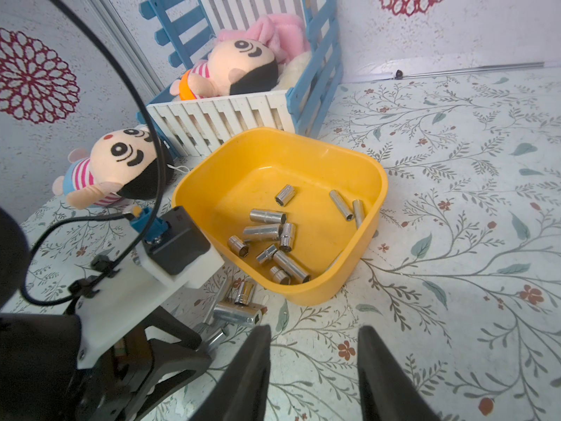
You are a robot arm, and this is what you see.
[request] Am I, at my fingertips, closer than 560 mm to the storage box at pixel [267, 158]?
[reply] Yes.
